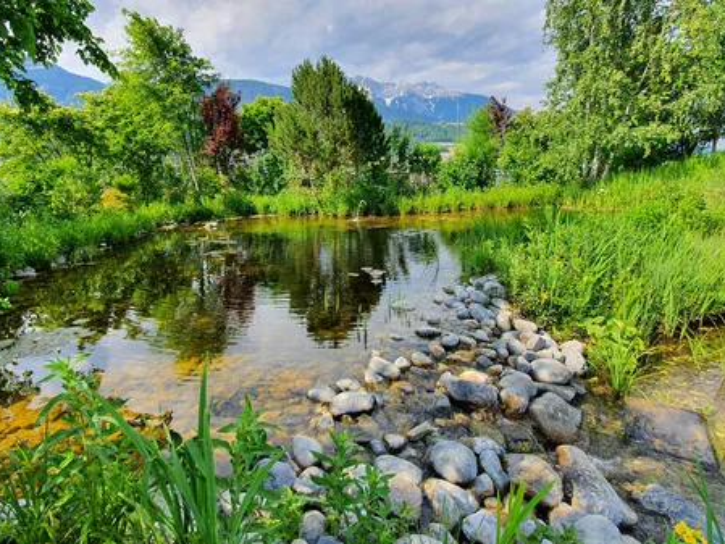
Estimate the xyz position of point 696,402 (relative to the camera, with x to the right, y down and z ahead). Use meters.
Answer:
(2.33, 0.92, 2.87)

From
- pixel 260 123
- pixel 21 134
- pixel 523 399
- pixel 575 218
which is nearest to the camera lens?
pixel 523 399

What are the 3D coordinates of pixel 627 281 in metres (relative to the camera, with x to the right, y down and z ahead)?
(2.58, 0.10, 3.96)

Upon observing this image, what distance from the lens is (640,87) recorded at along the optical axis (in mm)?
15458

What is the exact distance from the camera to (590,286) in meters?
3.86

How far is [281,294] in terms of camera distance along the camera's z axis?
5.57m

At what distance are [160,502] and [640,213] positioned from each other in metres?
6.55

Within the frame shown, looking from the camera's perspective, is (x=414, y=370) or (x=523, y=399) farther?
(x=414, y=370)

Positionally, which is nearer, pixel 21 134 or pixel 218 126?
pixel 21 134

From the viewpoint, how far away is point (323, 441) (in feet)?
7.56

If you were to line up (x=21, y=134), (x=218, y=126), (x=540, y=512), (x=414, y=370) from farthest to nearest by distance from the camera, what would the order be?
(x=218, y=126), (x=21, y=134), (x=414, y=370), (x=540, y=512)

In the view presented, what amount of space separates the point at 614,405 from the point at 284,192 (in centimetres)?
1796

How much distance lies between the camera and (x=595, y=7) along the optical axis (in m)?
14.1

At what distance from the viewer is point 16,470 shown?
1.07 m

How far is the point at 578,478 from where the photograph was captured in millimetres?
2052

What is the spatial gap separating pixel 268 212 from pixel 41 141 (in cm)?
889

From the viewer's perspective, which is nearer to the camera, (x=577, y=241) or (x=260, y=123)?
(x=577, y=241)

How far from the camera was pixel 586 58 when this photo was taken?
14.4 metres

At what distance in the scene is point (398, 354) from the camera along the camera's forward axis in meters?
3.58

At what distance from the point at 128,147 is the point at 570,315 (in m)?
16.1

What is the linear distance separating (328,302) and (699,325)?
3940mm

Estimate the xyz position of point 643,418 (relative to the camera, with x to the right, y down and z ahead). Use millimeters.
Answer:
(1864, 983, 2709)

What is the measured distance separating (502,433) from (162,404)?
2.31 meters
